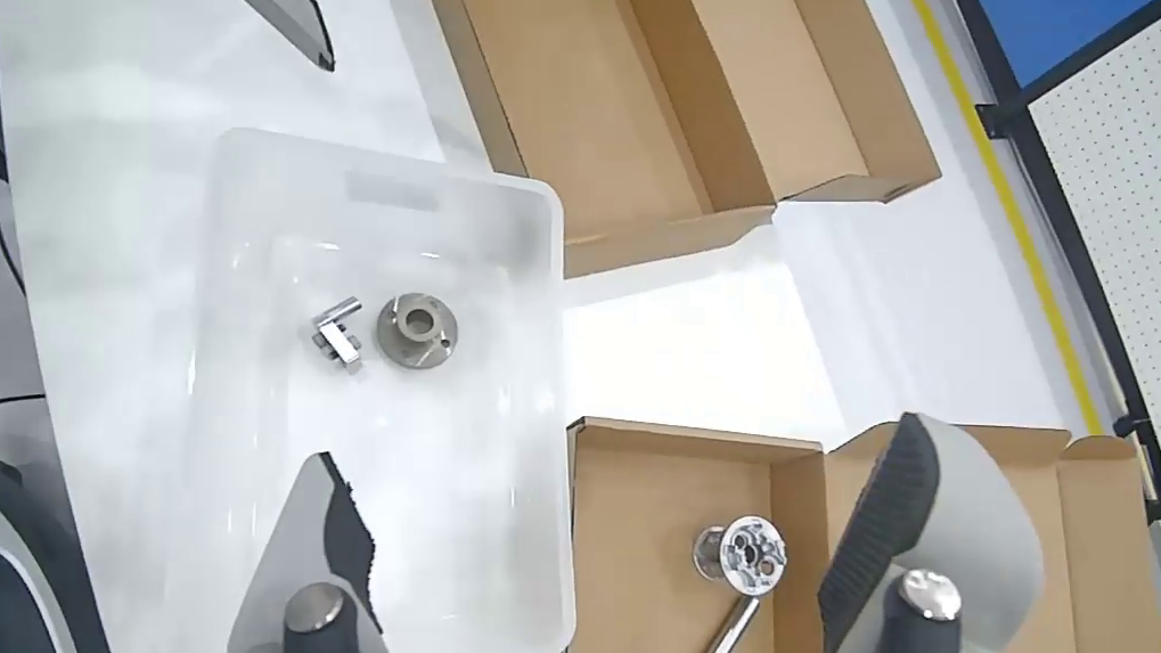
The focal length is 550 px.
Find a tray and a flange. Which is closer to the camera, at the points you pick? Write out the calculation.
Tray: at (377, 173), depth ≈ 33.7 cm
Flange: at (415, 333), depth ≈ 39.1 cm
Compare the depths: 33.7 < 39.1
Closer: tray
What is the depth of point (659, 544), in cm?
44.3
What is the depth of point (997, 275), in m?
1.679
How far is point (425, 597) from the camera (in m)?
0.369
